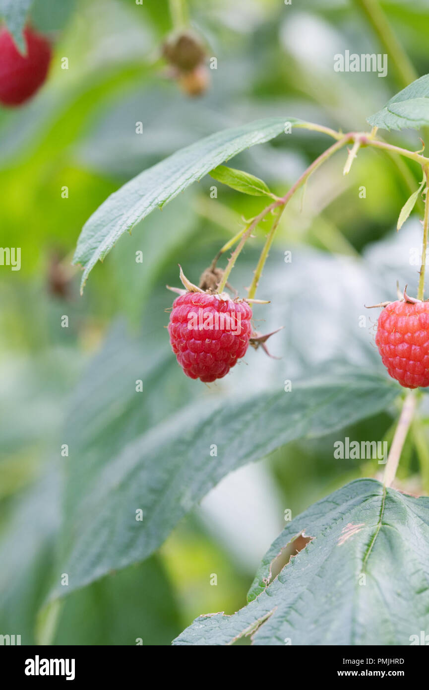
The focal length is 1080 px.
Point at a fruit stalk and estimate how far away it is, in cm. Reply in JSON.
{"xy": [287, 199], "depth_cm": 22.5}
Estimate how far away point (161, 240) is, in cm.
35.9
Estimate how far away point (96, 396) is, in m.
0.358
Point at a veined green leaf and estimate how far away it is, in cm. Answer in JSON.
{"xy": [187, 463], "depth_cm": 28.4}
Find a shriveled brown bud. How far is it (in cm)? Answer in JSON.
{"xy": [184, 51], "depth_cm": 35.1}
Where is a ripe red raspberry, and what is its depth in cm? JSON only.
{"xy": [208, 334], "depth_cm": 22.5}
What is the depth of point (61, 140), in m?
0.480
